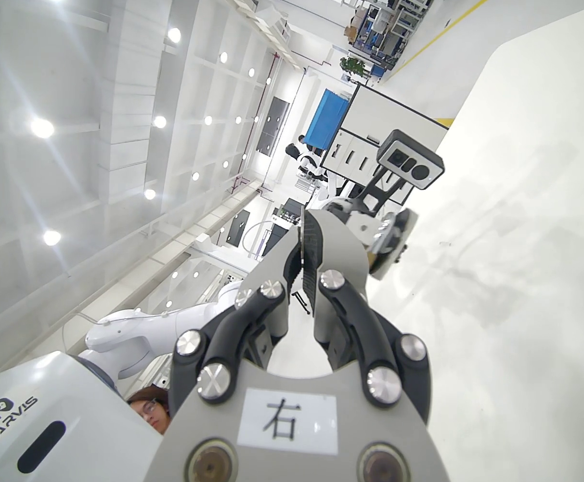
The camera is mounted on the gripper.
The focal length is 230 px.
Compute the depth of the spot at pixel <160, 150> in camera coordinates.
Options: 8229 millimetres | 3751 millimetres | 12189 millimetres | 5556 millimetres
3751 millimetres
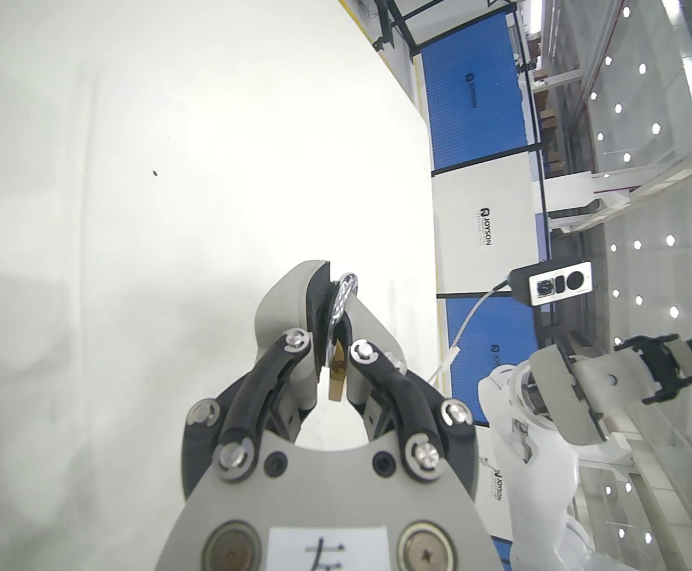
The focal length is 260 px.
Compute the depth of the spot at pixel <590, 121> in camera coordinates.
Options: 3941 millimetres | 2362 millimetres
3941 millimetres
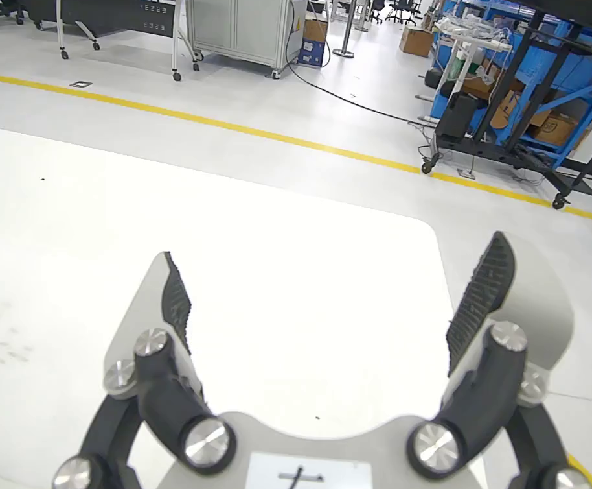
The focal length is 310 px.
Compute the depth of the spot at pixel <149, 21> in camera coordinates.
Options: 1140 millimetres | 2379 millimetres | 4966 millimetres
2379 millimetres
